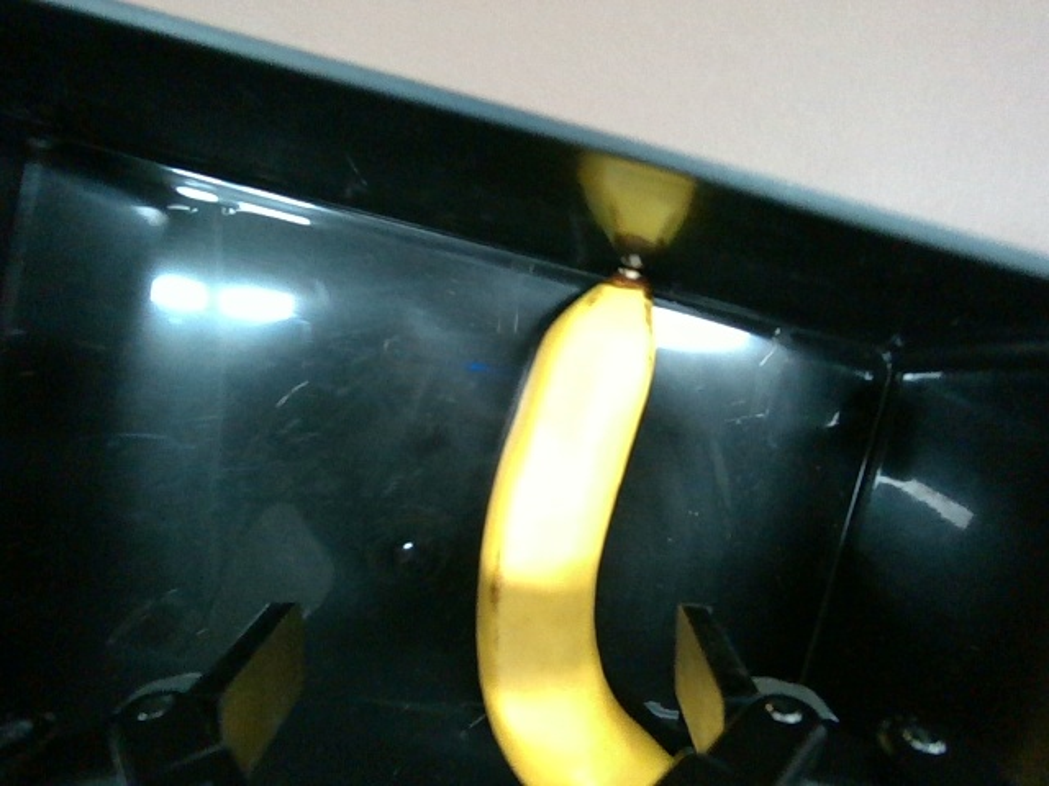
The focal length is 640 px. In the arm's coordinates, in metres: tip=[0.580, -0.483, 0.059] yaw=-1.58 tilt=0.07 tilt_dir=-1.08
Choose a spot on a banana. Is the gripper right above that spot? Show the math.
Banana: pixel (563, 729)
Going straight down, the gripper lands at: (490, 607)
Error right in the picture ≈ 0.020 m
Error up in the picture ≈ -0.038 m
Picture right, in the arm's axes = (cos(yaw), sin(yaw)) = (cos(-1.58), sin(-1.58)) = (-0.009, -1.000)
Picture up, in the arm's axes = (-sin(yaw), cos(yaw)) = (1.000, -0.009)
Move = error right * picture right + error up * picture up = 0.020 * (-0.009, -1.000) + (-0.038) * (1.000, -0.009) = (-0.038, -0.020) m
Target = tip + move = (0.580, -0.483) + (-0.038, -0.020) = (0.542, -0.503) m
Distance to move = sqrt((-0.038)^2 + (-0.020)^2) = 0.043 m
Lined up (within 0.02 m)? 0.043 >= 0.02, so no
